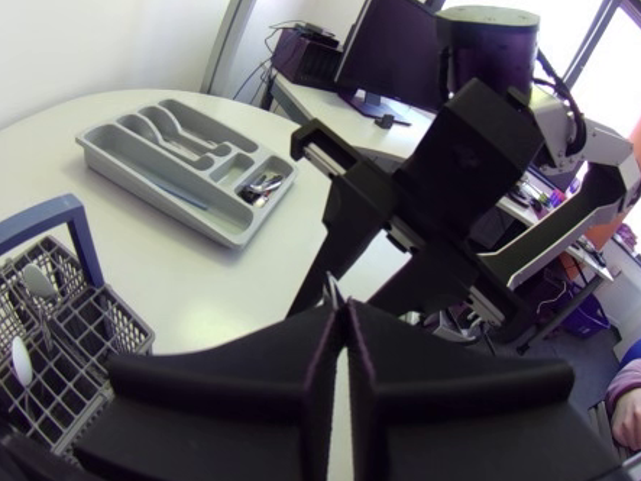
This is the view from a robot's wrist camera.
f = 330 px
Say how much deeper the point at (544, 287) sits than the point at (414, 174). Round it.
120 cm.
When you look at this photo, can you tell me which of the two, the point at (536, 329) or the point at (515, 193), is positioned farther away from the camera that took it?
The point at (536, 329).
Can you tell how far the point at (319, 160) is from the camera? Round it.
18 cm.
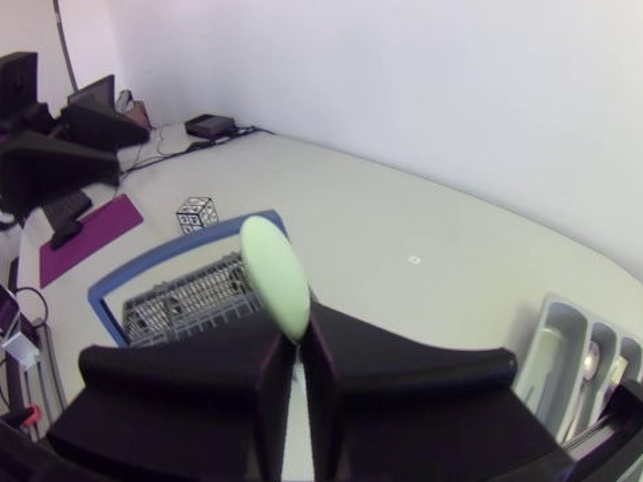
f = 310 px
When you look at this photo, can you tell me which of the two, the point at (273, 208) or the point at (488, 76), is positioned farther away from the camera that took it?
The point at (273, 208).
Can you tell how far the point at (509, 43) is from the camera? Round it.
40 cm.
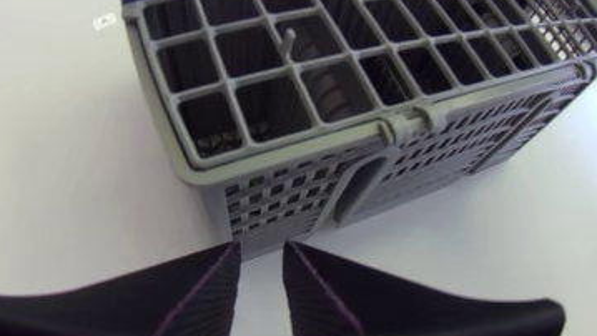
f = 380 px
When you look at this photo, can you tell me which of the two, the point at (115, 218) or the point at (278, 158), is positioned farther away from the camera that took it?
The point at (115, 218).
Can you tell how far the point at (108, 115) is from the camera? Round it.
21 cm.
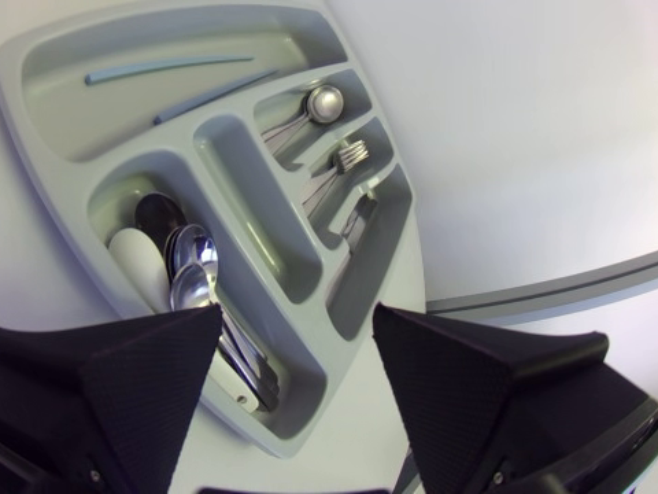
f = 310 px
When you look at this photo, can you tell me which of the two, the point at (229, 435) or the point at (88, 95), is positioned farther away from the camera that took it?
The point at (229, 435).
Can you tell how far the point at (73, 104) is from the camera? Round it.
11 cm.
